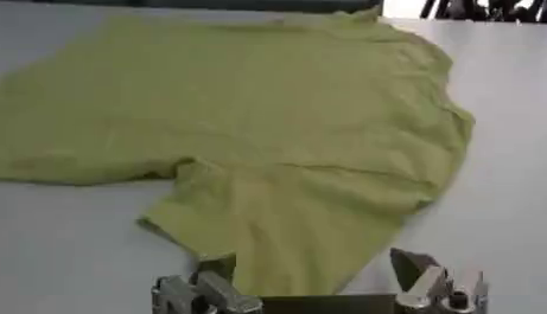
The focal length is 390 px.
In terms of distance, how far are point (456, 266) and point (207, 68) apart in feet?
1.220

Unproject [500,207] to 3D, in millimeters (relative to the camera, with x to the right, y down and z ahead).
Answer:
(165, 37, 270)

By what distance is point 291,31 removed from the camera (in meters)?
0.593

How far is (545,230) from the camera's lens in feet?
0.816

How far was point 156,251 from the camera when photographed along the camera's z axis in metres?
0.259

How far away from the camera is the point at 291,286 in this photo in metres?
0.228

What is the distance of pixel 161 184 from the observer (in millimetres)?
318

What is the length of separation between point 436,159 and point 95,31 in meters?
0.551

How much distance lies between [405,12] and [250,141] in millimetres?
1276

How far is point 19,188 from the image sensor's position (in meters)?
0.325

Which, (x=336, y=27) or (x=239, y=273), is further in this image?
(x=336, y=27)

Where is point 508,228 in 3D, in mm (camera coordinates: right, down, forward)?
(161, 48, 253)

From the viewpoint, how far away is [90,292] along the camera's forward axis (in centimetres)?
23.8

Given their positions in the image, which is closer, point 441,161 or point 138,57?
point 441,161

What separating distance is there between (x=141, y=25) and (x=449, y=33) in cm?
46.9

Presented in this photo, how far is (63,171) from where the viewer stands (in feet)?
1.084

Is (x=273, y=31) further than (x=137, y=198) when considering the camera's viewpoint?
Yes
